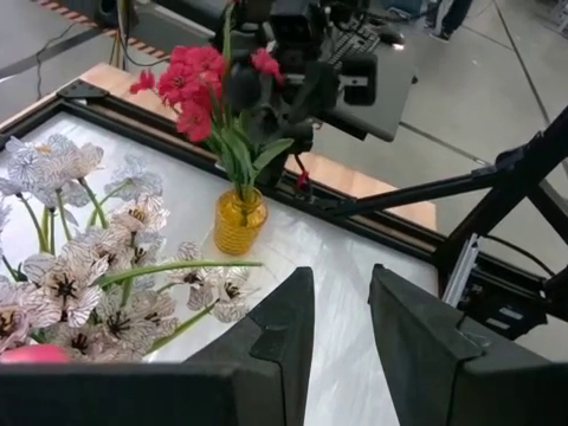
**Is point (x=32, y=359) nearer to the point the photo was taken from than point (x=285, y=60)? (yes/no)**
yes

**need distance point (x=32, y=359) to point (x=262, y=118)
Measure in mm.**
311mm

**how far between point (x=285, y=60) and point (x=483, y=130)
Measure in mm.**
3239mm

